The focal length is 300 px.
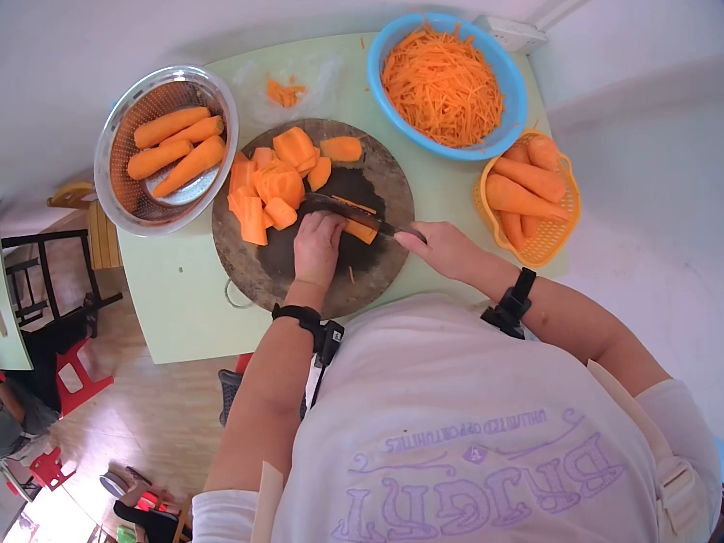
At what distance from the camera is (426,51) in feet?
1.268

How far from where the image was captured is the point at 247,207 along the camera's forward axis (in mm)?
433

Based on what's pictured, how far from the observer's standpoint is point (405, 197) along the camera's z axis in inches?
19.03

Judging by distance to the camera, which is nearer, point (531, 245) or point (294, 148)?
point (294, 148)

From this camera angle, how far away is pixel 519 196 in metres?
0.445

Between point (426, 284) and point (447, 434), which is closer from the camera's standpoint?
point (447, 434)

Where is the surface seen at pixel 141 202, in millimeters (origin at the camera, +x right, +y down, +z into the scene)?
(-414, -128, 432)

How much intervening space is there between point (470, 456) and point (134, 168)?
0.630 metres

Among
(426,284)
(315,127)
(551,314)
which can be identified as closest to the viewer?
(551,314)

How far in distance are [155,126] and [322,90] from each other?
0.319 metres

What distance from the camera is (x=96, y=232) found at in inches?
32.08

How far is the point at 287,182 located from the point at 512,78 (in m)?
0.450

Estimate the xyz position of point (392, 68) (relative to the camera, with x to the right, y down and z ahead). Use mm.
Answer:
(55, -349, 423)

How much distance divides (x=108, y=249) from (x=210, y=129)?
85.9cm

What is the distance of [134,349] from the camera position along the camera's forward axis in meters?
1.194

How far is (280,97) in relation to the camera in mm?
456

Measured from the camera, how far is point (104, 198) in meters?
0.359

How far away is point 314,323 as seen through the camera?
1.313ft

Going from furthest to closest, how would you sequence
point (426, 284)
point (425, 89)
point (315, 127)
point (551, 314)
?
1. point (426, 284)
2. point (315, 127)
3. point (425, 89)
4. point (551, 314)

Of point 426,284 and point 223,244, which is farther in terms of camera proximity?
point 426,284

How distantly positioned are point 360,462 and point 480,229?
505 mm

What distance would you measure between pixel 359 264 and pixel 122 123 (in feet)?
1.729

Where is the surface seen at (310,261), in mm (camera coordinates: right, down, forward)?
(-75, -14, 425)
